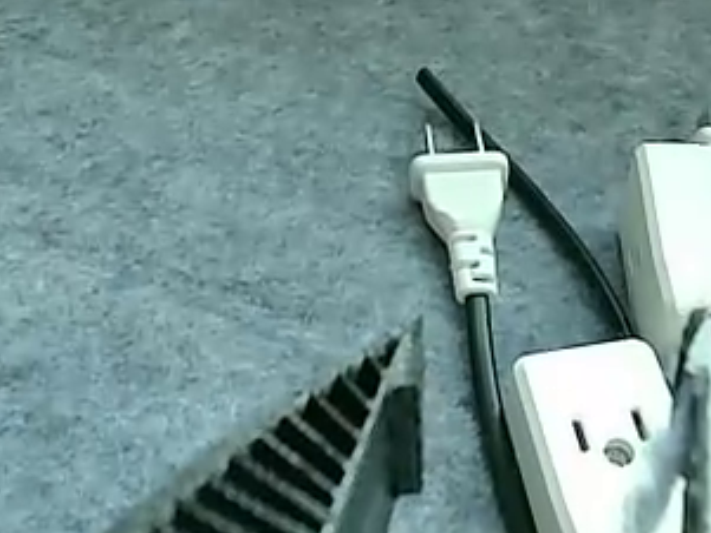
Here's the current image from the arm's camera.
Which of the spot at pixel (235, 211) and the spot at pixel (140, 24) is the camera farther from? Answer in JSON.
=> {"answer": "spot at pixel (140, 24)"}
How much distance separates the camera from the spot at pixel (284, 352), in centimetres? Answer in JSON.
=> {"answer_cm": 22.4}
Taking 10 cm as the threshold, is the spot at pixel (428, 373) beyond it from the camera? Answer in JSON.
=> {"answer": true}
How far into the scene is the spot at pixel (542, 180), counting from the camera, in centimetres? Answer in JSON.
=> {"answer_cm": 25.9}
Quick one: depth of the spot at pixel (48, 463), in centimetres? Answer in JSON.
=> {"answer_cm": 20.8}
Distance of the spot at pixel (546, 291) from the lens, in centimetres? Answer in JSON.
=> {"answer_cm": 23.5}
